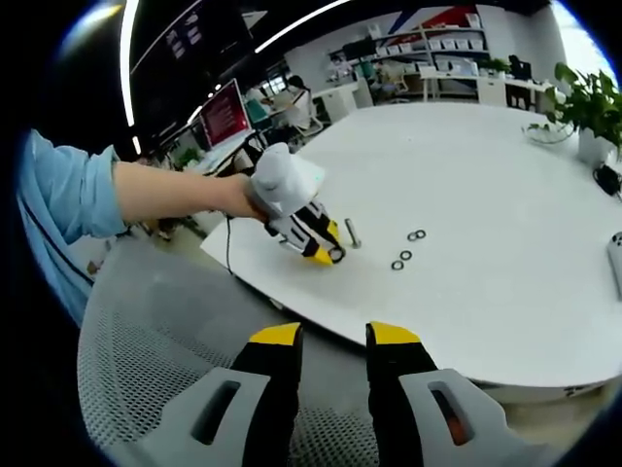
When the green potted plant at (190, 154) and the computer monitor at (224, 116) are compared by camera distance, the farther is the green potted plant.
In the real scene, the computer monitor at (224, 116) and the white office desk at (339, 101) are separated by 289cm, point to point.
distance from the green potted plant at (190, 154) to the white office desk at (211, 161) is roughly 307cm
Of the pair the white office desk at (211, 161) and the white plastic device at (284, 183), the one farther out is the white office desk.
